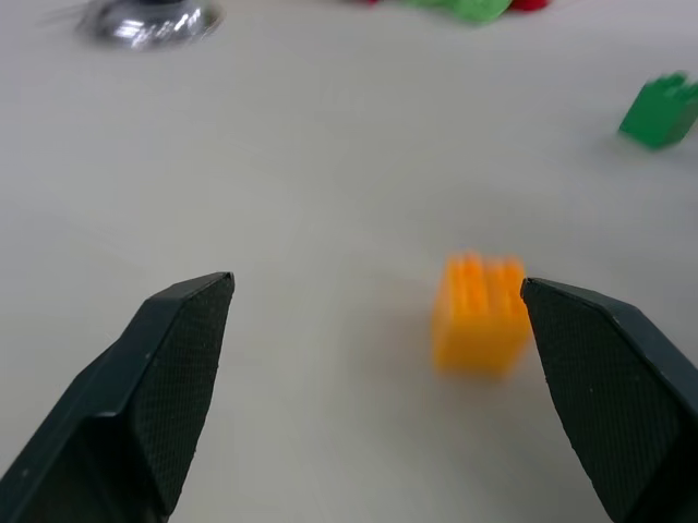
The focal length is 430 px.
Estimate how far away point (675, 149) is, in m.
0.291
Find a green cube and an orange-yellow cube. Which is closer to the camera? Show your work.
Green cube: pixel (662, 114), depth ≈ 28.5 cm
Orange-yellow cube: pixel (481, 329), depth ≈ 14.4 cm
Comparison: 14.4 < 28.5
Closer: orange-yellow cube
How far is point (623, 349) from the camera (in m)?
0.067
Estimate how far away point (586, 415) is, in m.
0.076
